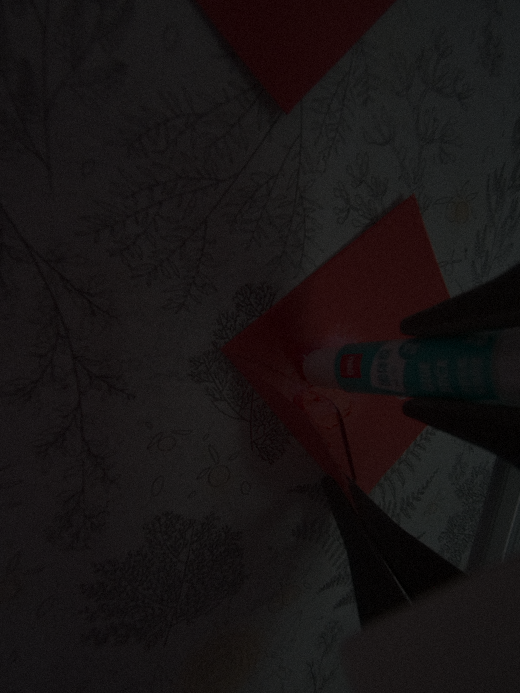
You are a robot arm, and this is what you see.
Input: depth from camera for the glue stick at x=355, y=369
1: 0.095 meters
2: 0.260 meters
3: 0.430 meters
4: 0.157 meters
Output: 1
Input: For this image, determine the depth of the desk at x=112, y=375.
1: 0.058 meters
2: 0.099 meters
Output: 2
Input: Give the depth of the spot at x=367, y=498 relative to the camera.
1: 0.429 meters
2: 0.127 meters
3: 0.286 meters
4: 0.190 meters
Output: 2
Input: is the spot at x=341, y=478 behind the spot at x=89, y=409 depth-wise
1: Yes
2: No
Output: 1
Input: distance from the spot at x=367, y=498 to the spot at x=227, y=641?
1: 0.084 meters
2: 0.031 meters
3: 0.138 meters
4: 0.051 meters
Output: 1
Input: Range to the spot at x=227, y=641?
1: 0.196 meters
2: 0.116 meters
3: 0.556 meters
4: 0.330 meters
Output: 2
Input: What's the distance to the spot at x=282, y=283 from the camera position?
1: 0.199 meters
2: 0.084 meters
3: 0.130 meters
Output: 3
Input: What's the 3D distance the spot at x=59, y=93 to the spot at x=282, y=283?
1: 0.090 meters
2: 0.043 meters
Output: 1
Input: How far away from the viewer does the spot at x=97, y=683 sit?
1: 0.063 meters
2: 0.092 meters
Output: 2
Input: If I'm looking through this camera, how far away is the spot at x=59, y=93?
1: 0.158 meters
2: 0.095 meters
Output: 2
